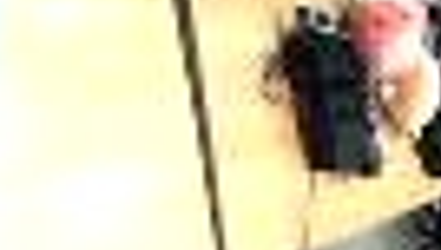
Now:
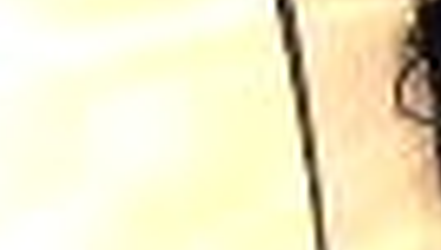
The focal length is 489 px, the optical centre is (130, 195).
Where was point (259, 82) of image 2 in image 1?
[167, 41]
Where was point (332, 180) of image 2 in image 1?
[218, 117]
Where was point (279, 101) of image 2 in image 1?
[176, 51]
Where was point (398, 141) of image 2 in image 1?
[267, 111]
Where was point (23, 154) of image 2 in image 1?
[75, 42]
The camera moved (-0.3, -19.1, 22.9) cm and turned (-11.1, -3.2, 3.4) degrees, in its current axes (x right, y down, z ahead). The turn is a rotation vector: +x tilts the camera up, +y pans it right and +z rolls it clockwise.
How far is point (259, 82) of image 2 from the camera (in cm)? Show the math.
Same point in image 1: (167, 41)
Lens distortion: too large to triangulate
Estimated depth: about 18.9 cm
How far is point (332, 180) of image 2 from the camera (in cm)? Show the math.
Same point in image 1: (218, 117)
Lens distortion: too large to triangulate
Estimated depth: about 29.1 cm
